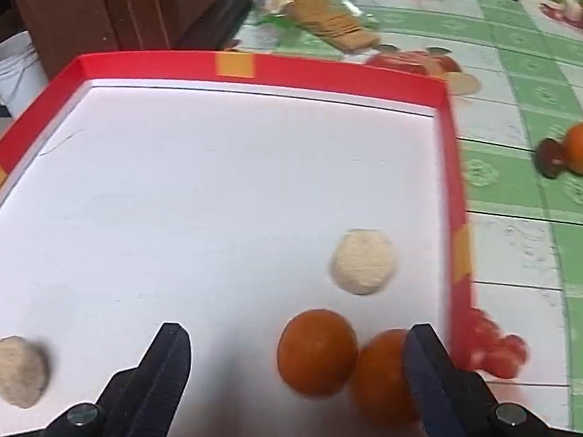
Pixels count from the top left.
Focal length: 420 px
With x increasing rightward in the image, would sorting the list [the pale rough ball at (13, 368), the orange at (318, 349)] by ascending x leave it unchanged?
[A] no [B] yes
[B]
Coming at the pale rough ball from the side opposite the orange at (318, 349): is that the right or left in the camera image?
[A] right [B] left
[B]
